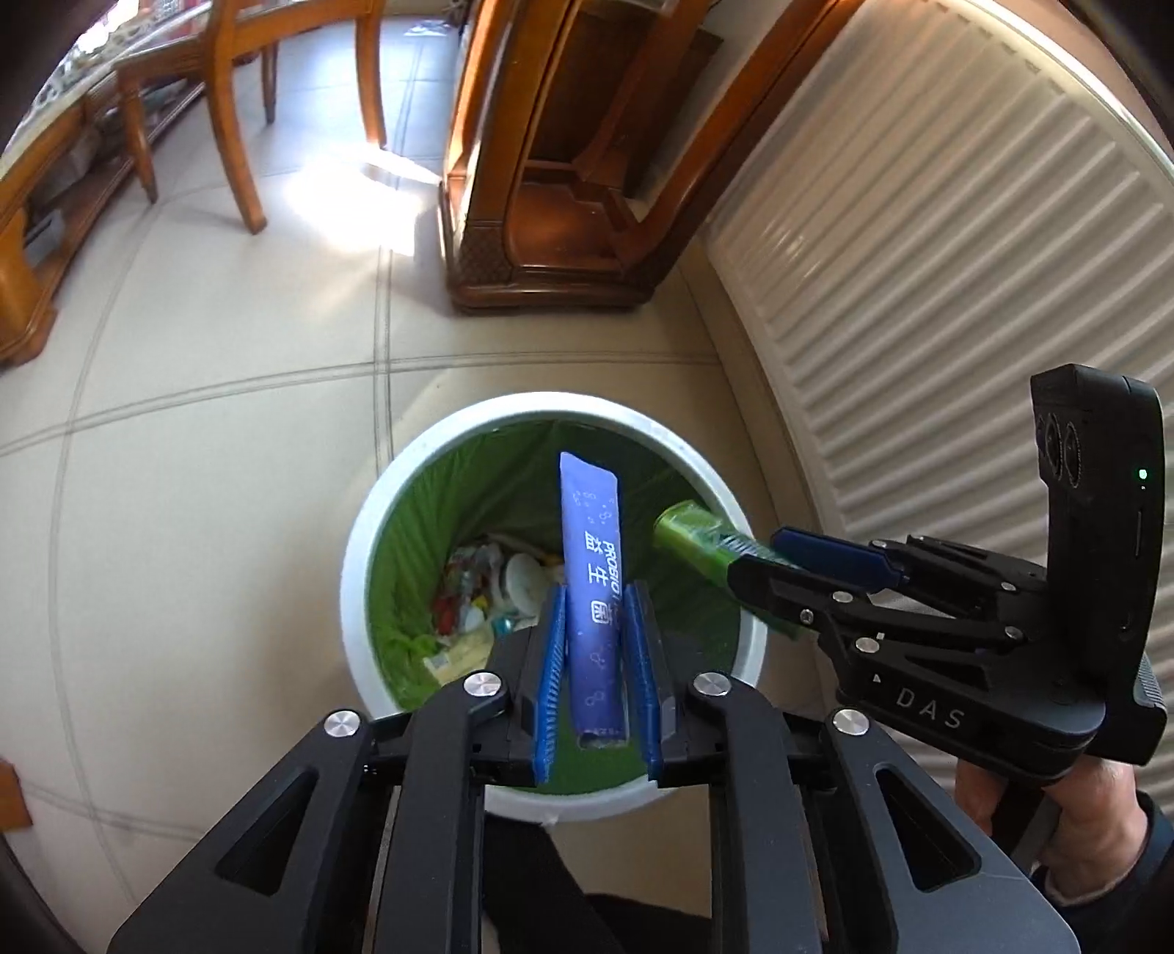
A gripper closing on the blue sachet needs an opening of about 1.5 cm.
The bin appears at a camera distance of 20.8 cm.
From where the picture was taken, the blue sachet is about 11.7 cm away.
